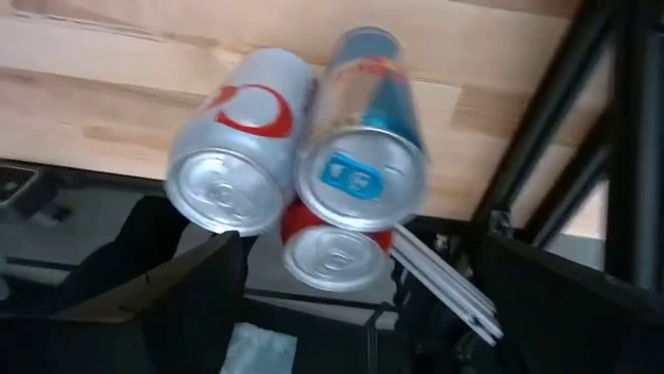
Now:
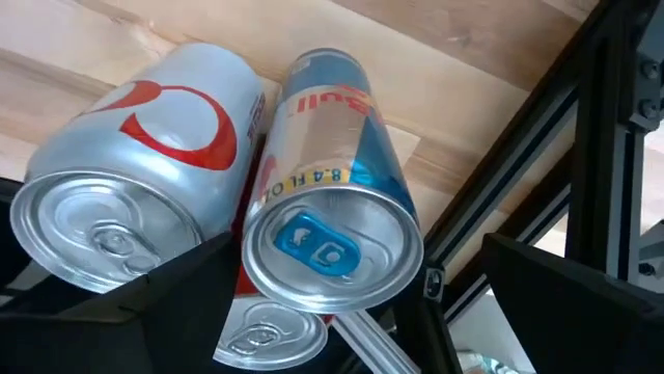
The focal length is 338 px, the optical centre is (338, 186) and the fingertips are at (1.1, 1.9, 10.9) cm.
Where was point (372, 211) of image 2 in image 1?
[386, 146]
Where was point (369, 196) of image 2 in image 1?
[378, 133]
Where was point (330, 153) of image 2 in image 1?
[352, 107]
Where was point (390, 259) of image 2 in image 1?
[406, 181]
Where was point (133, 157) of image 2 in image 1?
[226, 136]
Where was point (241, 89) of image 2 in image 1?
[293, 77]
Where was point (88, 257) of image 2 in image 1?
[209, 208]
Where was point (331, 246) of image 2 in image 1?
[360, 175]
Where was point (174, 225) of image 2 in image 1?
[260, 180]
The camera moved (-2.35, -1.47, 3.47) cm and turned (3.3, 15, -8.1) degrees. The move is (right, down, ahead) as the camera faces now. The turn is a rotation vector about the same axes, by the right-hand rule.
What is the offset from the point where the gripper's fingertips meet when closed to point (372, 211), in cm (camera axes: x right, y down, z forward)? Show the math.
Same point in image 1: (386, 146)
Lens distortion: small
With the camera's turn undone = (386, 146) rotated by (-3.3, -15, 8.1) degrees = (301, 167)
Disparity in x = 301 - 372 = -71 px
Pixels from centre = 301 - 338 = -37 px
Depth = (focal length · move right - pixels from centre · move ahead) / disparity = (338 · (-2.35) - (-37) · 3.47) / (-71) = (-794.3 - (-128.39)) / (-71) = -665.91 / (-71) = 9.4 cm
Right of the camera = (x - centre x) · depth / focal length = (372 - 338) · 9.4 / 338 = 0.9 cm
Down from the camera = (y - centre y) · depth / focal length = (211 - 186) · 9.4 / 338 = 0.7 cm
From the fingertips = (right, down, depth) - fingertips = (0.9, 0.7, 9.4) - (1.1, 1.9, 10.9) = (-0.2, -1.2, -1.5) cm
Between the fingers? maybe
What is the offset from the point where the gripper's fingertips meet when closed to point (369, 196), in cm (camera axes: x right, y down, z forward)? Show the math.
Same point in image 1: (378, 133)
Lens distortion: small
With the camera's turn undone = (378, 133) rotated by (-3.3, -15, 8.1) degrees = (295, 153)
Disparity in x = 295 - 369 = -74 px
Pixels from centre = 295 - 338 = -43 px
Depth = (focal length · move right - pixels from centre · move ahead) / disparity = (338 · (-2.35) - (-43) · 3.47) / (-74) = (-794.3 - (-149.21)) / (-74) = -645.09 / (-74) = 8.7 cm
Right of the camera = (x - centre x) · depth / focal length = (369 - 338) · 8.7 / 338 = 0.8 cm
Down from the camera = (y - centre y) · depth / focal length = (196 - 186) · 8.7 / 338 = 0.3 cm
From the fingertips = (right, down, depth) - fingertips = (0.8, 0.3, 8.7) - (1.1, 1.9, 10.9) = (-0.3, -1.6, -2.2) cm
Between the fingers? no
